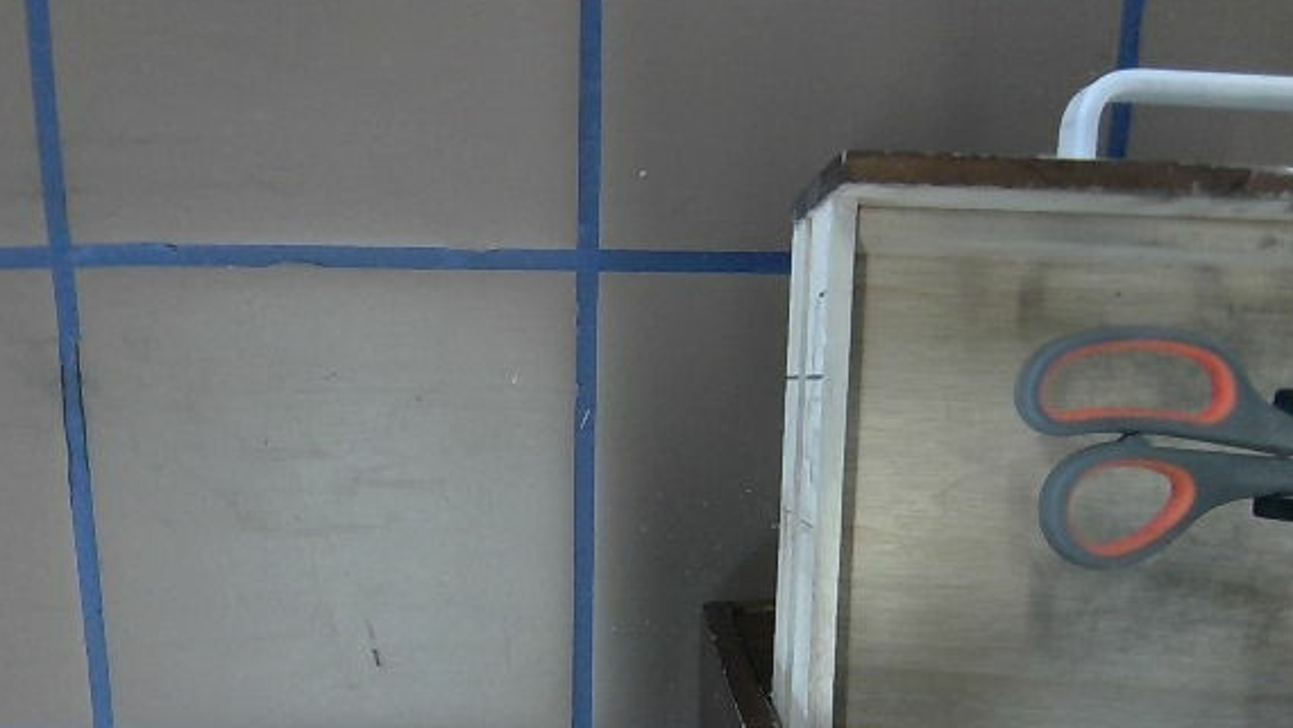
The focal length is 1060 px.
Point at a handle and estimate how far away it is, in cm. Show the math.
Pixel: (1237, 418)
Edge pixels: (1165, 434), (1174, 333)
Size in pixels = √((1174 - 1165)² + (434 - 333)²) = 101 px
Actual size ≈ 3.7 cm
Distance from the camera = focal length · actual size / size in pixels = 1060 · 3.7 / 101 = 38.8 cm
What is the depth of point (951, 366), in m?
0.383
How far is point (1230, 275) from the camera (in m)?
0.383
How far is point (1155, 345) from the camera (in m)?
0.384
